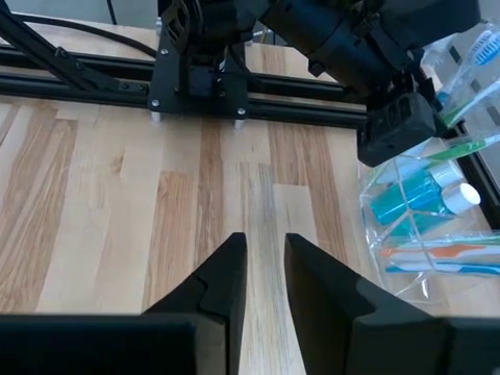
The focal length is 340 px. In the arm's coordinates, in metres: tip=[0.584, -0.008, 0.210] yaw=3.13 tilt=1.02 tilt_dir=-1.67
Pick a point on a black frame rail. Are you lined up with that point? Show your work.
Black frame rail: pixel (57, 77)
Spot straight below the gripper: (209, 367)
Gap right in the image ≈ -0.199 m
Gap up in the image ≈ 0.295 m
Image right, in the arm's axes = (cos(yaw), sin(yaw)) = (cos(3.13), sin(3.13)) = (-1.000, 0.012)
Image up, in the arm's axes = (-sin(yaw), cos(yaw)) = (-0.012, -1.000)
Move = gap right * image right + gap up * image up = -0.199 * (-1.000, 0.012) + 0.295 * (-0.012, -1.000) = (0.195, -0.297) m
Target = tip + move = (0.584, -0.008) + (0.195, -0.297) = (0.779, -0.305) m
Length of the move = sqrt(0.195^2 + (-0.297)^2) = 0.355 m
Lined up (within 0.02 m)? 0.355 >= 0.02, so no
